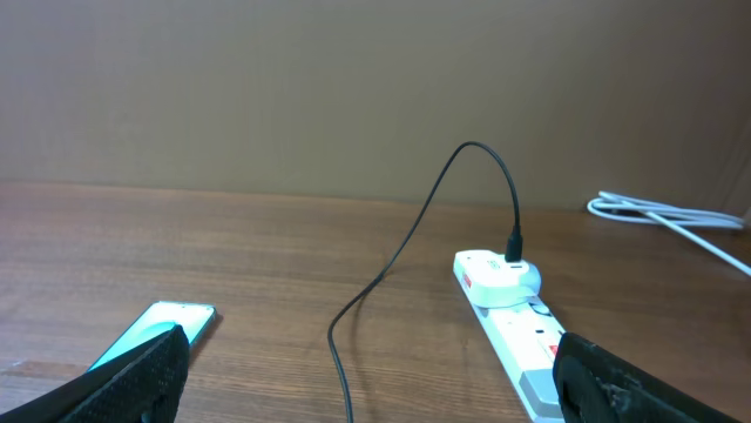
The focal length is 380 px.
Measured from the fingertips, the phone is 340 mm away.
